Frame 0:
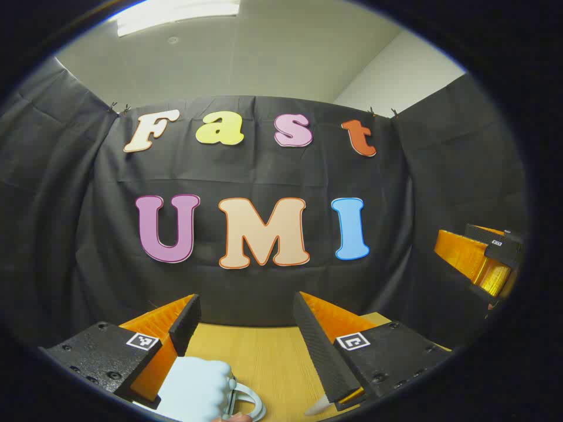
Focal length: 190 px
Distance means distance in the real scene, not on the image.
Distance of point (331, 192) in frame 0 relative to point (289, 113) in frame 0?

19.4 inches

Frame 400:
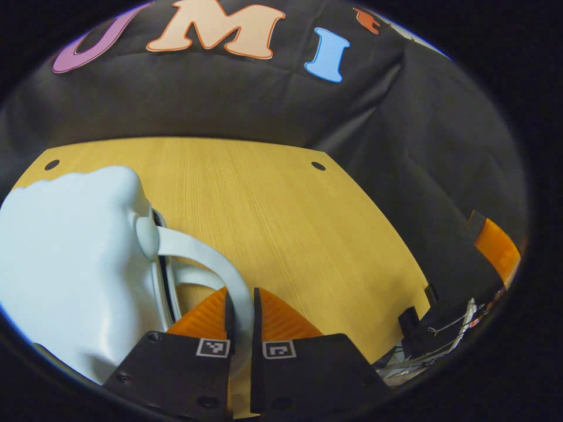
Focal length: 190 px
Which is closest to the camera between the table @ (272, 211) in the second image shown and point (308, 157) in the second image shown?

The table @ (272, 211) in the second image shown

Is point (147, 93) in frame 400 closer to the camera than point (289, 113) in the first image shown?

Yes

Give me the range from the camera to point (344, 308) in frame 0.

26.7 inches

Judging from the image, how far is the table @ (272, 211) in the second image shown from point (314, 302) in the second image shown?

7.9 inches

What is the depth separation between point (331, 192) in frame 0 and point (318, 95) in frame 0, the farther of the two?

45.4 inches

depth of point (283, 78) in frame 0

64.2 inches

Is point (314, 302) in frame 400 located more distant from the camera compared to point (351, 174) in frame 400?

No

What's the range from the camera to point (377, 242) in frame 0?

29.5 inches

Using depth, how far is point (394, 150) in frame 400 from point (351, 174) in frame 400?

10.9 inches

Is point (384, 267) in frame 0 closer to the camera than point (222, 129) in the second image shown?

No

